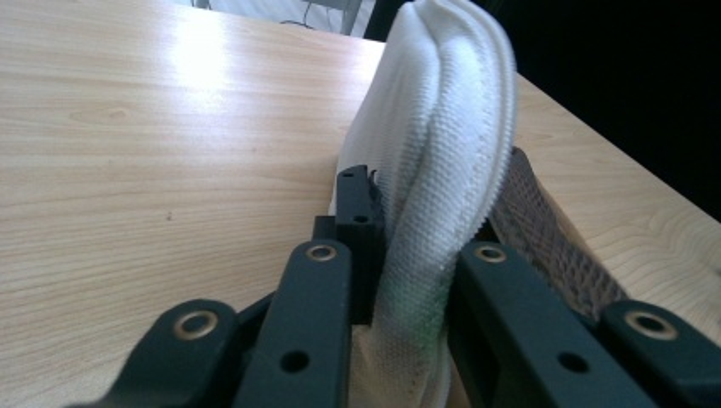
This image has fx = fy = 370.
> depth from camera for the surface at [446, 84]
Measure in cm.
I'd estimate 8.7 cm.
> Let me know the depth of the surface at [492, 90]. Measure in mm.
Depth: 88 mm.
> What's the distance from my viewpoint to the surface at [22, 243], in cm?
It's about 15.2 cm away.
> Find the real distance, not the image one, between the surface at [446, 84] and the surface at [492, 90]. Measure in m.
I get 0.012 m.
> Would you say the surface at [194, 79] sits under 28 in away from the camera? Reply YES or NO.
YES
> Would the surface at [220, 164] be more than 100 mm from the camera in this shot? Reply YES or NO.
YES
